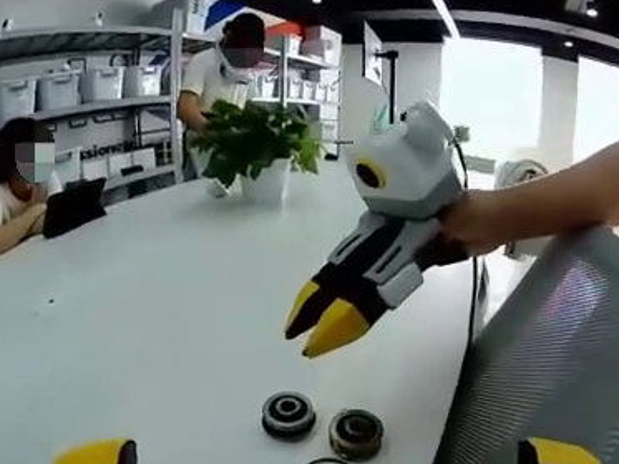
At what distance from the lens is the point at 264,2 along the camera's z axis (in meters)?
3.893

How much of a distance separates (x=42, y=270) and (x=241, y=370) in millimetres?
579

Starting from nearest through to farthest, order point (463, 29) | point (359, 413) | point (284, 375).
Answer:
1. point (359, 413)
2. point (284, 375)
3. point (463, 29)

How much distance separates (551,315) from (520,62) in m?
5.981

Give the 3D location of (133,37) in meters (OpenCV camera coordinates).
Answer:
(-1.413, -1.602, 2.230)

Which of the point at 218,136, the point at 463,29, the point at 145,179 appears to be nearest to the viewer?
the point at 218,136

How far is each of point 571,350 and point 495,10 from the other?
531.9cm

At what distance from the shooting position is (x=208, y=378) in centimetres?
31.7

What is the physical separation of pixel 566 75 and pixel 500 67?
1.144 meters

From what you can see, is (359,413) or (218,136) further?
(218,136)

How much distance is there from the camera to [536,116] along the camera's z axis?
4.518m

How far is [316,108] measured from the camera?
4.566m

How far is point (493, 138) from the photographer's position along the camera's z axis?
4.957 metres

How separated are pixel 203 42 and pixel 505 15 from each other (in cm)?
404.1

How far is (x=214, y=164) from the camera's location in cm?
94.1

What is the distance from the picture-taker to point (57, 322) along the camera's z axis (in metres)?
0.409

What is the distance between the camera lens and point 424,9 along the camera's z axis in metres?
4.207

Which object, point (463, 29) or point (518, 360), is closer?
point (518, 360)

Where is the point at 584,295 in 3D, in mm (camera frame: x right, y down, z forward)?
(218, 43, 212)

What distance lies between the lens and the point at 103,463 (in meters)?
0.073

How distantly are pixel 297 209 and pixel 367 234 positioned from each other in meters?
0.643

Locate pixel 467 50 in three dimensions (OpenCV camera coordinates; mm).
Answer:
(2477, -3117, 4822)
